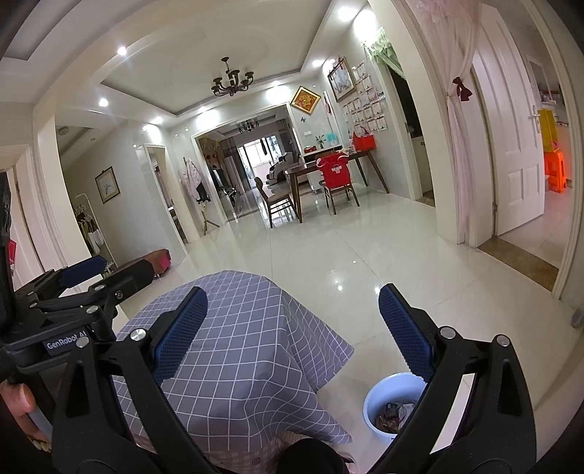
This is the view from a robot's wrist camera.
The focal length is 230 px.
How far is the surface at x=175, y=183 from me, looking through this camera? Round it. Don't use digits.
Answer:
three hundred eighty-five centimetres
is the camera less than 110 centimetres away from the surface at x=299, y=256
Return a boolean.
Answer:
false
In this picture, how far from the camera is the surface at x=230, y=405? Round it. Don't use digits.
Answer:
twenty-four centimetres
